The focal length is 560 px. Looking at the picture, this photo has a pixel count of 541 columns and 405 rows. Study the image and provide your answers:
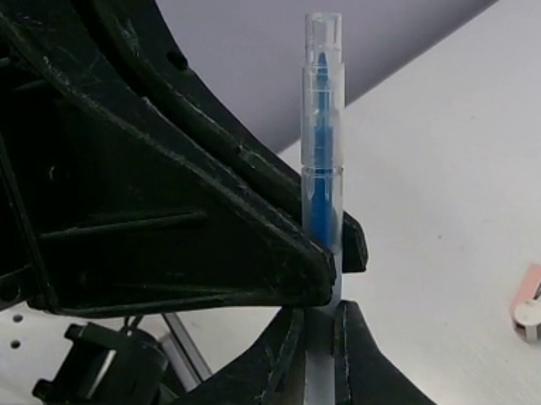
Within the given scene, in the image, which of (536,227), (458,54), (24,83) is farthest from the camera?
(458,54)

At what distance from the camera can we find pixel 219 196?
140 mm

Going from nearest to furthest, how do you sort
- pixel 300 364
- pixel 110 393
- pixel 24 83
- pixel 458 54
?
pixel 300 364 → pixel 24 83 → pixel 110 393 → pixel 458 54

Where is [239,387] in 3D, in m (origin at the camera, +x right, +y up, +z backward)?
(-0.005, -0.029, -0.087)

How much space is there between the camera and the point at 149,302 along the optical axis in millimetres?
155

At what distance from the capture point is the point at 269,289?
140mm

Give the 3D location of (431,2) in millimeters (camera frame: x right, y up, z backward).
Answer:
(239, 297, -820)

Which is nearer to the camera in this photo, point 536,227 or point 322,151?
point 322,151

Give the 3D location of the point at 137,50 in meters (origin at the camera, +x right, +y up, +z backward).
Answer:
(-0.036, 0.042, -0.163)

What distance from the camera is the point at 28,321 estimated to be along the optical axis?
0.436m

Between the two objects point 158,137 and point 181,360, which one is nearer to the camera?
point 158,137

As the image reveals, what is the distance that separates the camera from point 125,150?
0.151 meters

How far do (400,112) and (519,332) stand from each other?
34.8 centimetres

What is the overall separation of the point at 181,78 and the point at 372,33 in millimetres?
683

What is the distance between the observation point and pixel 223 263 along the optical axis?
0.477 ft

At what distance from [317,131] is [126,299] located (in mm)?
72

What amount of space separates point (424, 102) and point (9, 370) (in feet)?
1.780

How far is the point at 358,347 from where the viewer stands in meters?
0.104

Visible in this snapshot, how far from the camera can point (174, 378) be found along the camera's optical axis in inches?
22.20

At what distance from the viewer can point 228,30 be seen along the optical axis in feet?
2.280

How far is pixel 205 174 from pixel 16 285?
6.7cm

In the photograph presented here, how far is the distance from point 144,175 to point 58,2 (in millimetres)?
50

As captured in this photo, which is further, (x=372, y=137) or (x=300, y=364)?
(x=372, y=137)
